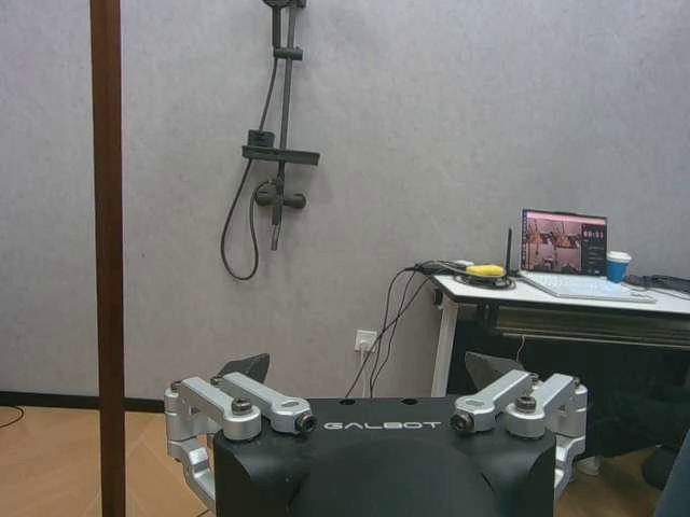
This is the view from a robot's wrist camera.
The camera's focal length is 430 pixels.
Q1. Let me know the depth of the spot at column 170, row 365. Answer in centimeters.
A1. 175.5 centimeters

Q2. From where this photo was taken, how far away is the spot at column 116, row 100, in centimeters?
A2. 82.7 centimeters

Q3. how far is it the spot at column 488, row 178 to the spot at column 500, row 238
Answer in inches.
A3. 9.8 inches

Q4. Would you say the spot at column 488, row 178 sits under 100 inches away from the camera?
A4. Yes

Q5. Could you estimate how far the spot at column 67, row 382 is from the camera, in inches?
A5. 69.2 inches

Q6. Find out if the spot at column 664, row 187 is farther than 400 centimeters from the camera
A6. No

